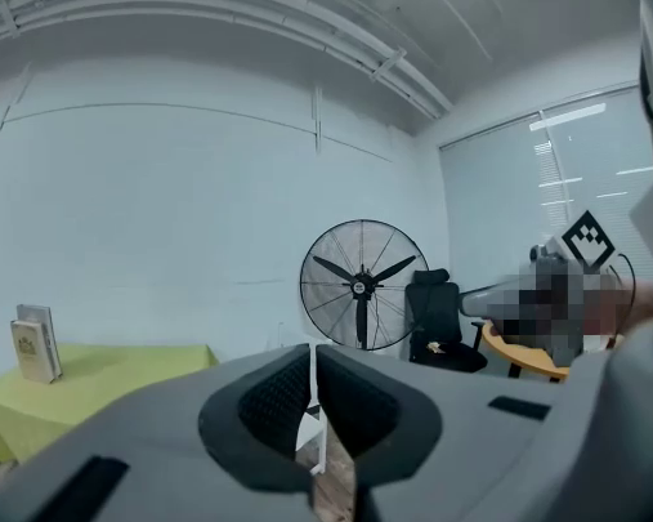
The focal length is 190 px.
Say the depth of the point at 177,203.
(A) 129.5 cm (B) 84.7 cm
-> (B) 84.7 cm
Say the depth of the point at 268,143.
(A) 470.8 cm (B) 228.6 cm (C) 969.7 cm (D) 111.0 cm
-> (D) 111.0 cm
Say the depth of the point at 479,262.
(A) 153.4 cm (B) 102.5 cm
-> (A) 153.4 cm
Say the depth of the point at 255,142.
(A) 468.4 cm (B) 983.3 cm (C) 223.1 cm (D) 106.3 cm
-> (D) 106.3 cm
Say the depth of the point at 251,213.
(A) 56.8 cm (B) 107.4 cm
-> (B) 107.4 cm
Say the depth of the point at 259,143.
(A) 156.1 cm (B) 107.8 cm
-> (B) 107.8 cm
